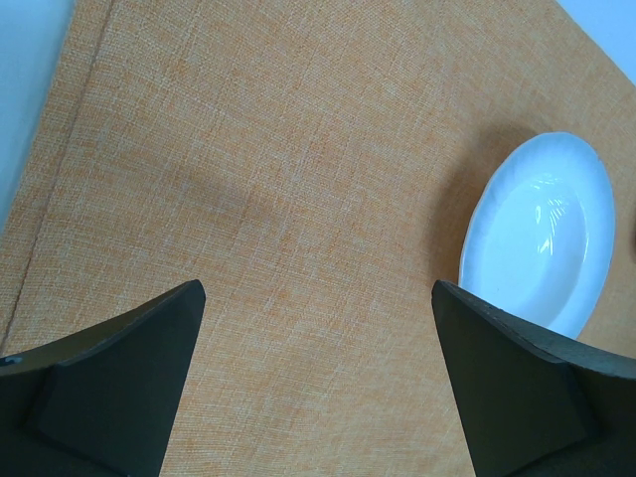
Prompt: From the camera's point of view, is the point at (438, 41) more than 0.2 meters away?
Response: Yes

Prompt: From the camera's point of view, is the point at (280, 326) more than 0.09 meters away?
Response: Yes

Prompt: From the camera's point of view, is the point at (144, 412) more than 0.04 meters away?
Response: Yes

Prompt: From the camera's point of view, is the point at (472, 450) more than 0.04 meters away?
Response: Yes

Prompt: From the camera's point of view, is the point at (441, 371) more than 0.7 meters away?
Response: No

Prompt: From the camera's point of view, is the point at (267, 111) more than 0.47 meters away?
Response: No

